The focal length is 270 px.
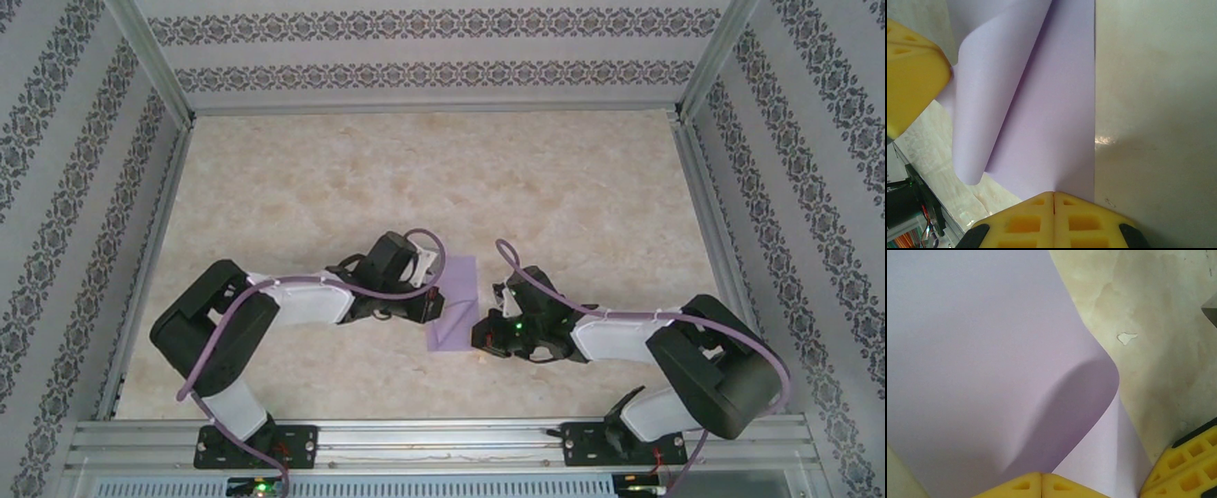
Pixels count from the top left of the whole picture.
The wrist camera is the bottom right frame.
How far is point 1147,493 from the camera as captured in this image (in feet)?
0.459

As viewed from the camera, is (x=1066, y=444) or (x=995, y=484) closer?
(x=995, y=484)

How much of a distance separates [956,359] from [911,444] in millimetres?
34

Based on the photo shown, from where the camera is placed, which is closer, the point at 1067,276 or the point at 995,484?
the point at 995,484

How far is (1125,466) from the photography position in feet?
0.465

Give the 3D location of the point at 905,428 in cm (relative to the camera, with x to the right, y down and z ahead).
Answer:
(-4.9, 1.8, 8.6)

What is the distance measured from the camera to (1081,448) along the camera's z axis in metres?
0.127

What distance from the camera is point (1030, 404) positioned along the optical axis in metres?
0.114

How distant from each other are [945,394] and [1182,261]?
7.14 inches

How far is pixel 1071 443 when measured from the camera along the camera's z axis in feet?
0.405

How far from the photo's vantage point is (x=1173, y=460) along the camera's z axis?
15.0 centimetres

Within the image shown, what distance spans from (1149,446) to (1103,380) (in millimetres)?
51

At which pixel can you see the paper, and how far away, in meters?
[962,347], 0.100 meters

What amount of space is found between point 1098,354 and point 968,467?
8.2 cm

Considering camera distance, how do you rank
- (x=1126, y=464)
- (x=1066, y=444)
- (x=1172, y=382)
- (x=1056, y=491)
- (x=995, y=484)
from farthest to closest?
(x=1172, y=382) → (x=1126, y=464) → (x=1066, y=444) → (x=995, y=484) → (x=1056, y=491)

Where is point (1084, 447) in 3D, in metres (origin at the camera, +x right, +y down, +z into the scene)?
(0.016, 0.035, 0.128)

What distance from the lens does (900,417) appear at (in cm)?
8.6

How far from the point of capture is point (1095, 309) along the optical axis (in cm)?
14.1
